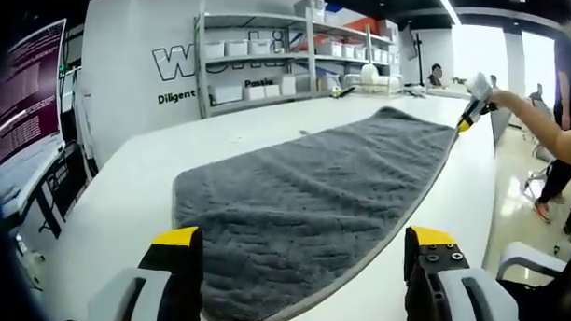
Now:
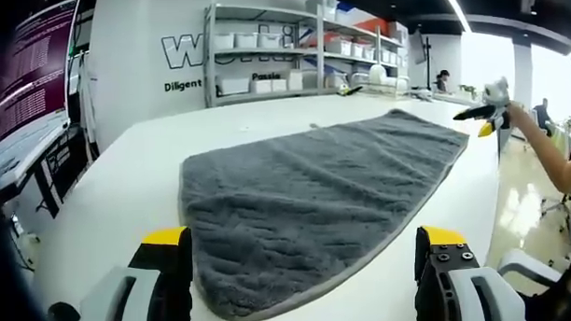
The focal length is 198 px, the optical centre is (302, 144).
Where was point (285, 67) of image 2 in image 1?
[277, 72]
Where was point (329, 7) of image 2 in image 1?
[318, 10]
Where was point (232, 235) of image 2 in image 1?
[225, 251]
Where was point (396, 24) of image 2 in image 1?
[385, 22]
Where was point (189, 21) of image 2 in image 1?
[179, 31]
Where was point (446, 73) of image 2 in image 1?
[438, 67]
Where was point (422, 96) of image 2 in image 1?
[415, 93]
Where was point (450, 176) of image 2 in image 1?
[442, 175]
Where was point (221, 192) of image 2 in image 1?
[212, 209]
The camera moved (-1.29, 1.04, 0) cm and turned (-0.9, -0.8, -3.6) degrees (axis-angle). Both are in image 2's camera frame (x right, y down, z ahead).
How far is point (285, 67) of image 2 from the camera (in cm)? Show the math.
Match in image 1: (277, 72)
Lens distortion: small
Corrected for the turn = (277, 72) rotated by (0.9, 0.8, 3.6) degrees = (284, 67)
Disparity in x = 284 - 285 = -1 px, too small to triangulate
Depth ≈ 301.6 cm
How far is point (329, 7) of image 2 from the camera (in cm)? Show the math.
Match in image 1: (318, 10)
Lens distortion: too large to triangulate
Depth ≈ 253.7 cm
